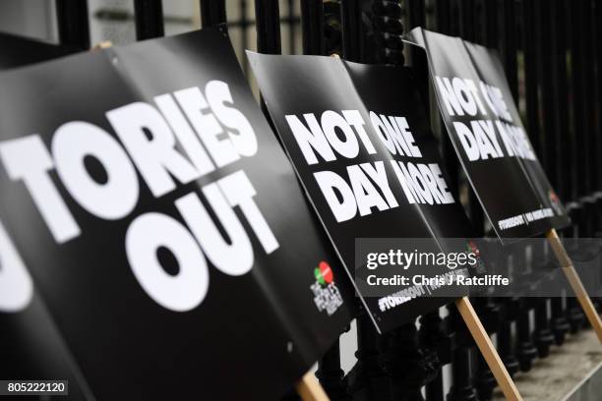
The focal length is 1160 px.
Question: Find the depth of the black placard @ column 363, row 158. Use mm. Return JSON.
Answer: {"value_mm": 2334}

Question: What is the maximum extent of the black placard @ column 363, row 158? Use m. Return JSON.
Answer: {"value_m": 0.570}

